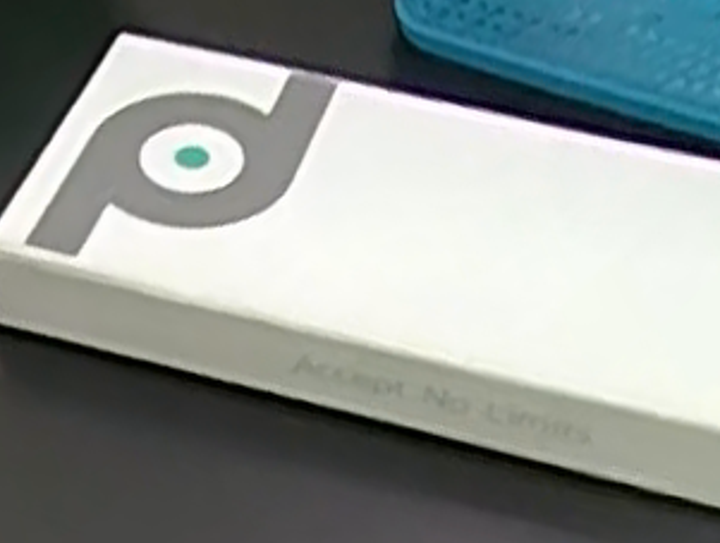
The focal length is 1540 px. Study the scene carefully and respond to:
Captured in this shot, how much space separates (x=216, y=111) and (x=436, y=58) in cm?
9.7

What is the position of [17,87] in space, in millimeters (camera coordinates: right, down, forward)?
(-108, -58, 485)

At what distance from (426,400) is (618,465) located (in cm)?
4.4

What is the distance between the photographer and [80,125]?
379mm

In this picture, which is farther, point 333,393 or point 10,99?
point 10,99

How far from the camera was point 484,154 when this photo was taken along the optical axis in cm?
37.8

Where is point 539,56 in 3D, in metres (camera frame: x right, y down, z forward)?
(0.050, -0.061, 0.440)

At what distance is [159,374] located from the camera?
0.360 m

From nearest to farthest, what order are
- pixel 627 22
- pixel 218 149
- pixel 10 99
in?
1. pixel 218 149
2. pixel 627 22
3. pixel 10 99

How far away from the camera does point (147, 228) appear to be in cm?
35.5

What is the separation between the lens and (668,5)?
422 millimetres

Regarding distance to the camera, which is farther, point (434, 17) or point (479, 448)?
point (434, 17)

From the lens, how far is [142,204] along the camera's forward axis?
36.2 cm

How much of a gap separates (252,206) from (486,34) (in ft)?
0.363

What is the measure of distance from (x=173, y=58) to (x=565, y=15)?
0.367 ft

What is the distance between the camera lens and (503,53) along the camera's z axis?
0.444m

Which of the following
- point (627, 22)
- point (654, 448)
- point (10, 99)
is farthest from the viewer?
point (10, 99)

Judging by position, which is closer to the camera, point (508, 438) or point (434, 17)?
point (508, 438)

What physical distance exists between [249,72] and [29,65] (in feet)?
0.397

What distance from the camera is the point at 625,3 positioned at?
424mm

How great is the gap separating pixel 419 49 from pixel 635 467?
168mm

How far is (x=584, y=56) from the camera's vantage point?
435 millimetres

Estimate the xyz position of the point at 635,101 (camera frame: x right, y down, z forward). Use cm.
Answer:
(7.6, -4.7, 43.4)
